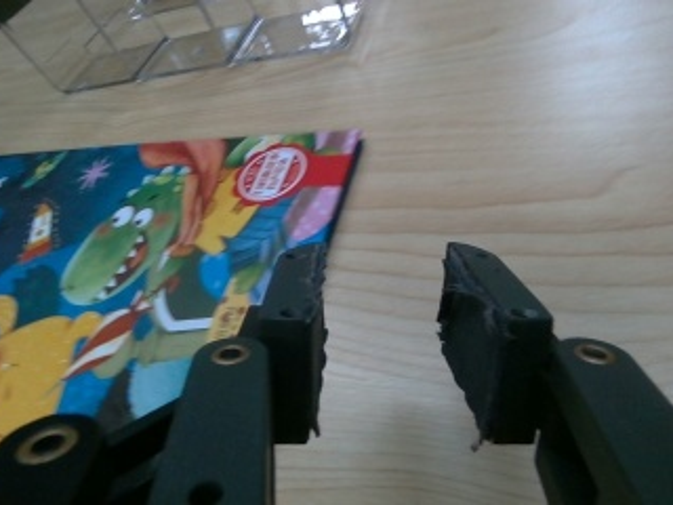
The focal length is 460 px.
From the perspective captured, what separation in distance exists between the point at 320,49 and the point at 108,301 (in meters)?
0.177

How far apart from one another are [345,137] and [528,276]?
105 millimetres

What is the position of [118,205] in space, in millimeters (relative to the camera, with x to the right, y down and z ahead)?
(-111, -24, 235)

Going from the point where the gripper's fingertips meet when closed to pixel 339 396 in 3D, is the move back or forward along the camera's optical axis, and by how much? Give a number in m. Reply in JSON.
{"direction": "forward", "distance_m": 0.026}

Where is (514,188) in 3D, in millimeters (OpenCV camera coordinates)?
(63, -23, 161)

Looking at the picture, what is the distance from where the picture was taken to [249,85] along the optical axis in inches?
10.51

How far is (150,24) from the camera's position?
0.378m

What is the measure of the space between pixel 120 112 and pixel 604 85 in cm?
27.6

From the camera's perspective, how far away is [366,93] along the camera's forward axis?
225 millimetres

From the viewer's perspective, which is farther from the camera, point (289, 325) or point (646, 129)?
point (646, 129)

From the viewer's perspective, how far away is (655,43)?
18.0cm

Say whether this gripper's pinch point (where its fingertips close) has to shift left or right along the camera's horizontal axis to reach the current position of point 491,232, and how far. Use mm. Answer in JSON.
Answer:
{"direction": "right", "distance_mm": 41}

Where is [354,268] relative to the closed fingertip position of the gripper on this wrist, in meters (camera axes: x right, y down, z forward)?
(-0.005, -0.001, 0.052)

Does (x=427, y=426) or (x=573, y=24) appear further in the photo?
(x=573, y=24)

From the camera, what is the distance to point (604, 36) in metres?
0.192

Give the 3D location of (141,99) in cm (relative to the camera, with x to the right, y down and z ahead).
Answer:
(-12.7, -10.0, 30.1)

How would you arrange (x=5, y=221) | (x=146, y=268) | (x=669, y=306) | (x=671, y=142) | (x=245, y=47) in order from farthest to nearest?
1. (x=245, y=47)
2. (x=5, y=221)
3. (x=146, y=268)
4. (x=671, y=142)
5. (x=669, y=306)

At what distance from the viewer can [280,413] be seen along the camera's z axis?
0.077m

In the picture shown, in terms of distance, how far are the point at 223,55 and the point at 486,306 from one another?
0.275 metres

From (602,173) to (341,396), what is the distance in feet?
0.376

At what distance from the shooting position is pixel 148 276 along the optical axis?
19.6 centimetres

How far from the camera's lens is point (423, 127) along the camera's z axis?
0.196m

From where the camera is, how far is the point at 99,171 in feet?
0.858

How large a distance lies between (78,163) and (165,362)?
17.1cm

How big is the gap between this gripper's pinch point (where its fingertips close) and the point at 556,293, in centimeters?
5.9

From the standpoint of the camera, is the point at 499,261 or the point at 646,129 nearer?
the point at 499,261

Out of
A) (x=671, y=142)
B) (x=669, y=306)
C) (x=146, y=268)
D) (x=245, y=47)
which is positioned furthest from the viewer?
(x=245, y=47)
